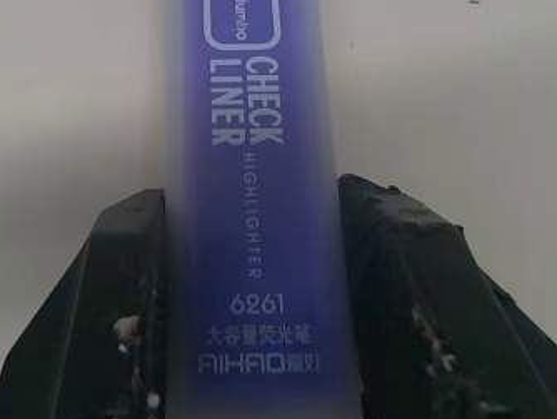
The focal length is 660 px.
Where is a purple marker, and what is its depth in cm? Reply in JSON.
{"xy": [262, 384], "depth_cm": 8.0}
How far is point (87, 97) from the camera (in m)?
0.12
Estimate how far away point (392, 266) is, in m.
0.07
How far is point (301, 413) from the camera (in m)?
0.08
